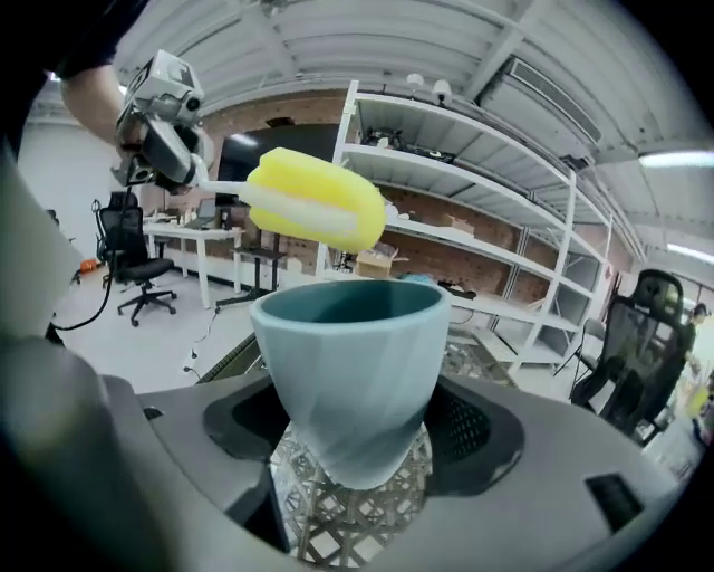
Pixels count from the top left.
Give a pixel on a brush, and its distance along the optical axis in cm. (Use 'n/a' if it's out of view.)
<315, 202>, 7 centimetres
Need depth of point <339, 273> from the camera. Give it in cm. A rough figure will do. Reply in plain English.
Along the camera's viewing axis, point <339, 273> is 113 centimetres out.
